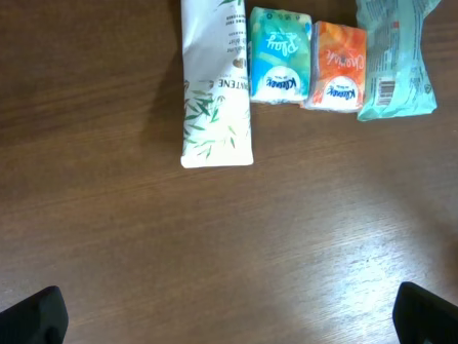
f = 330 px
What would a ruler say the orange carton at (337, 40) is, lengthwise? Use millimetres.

74

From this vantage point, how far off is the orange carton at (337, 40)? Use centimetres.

29.3

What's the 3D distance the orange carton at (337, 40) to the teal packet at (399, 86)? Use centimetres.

7.3

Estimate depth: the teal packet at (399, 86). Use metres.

0.307

